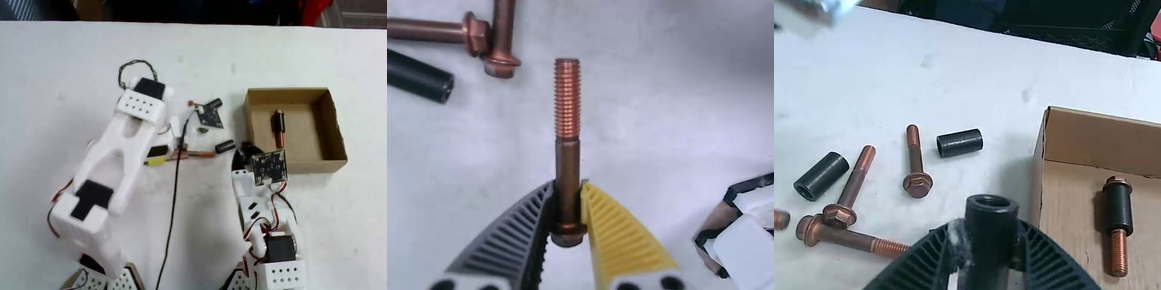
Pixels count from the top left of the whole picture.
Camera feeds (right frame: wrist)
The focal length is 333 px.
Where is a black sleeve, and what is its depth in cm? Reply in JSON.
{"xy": [959, 143], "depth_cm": 26.5}
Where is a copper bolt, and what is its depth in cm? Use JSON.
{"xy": [914, 159], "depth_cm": 25.5}
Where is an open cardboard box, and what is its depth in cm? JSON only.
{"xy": [1127, 137], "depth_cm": 25.3}
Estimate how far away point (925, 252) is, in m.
0.108
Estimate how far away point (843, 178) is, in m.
0.246
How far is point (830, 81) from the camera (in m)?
0.333
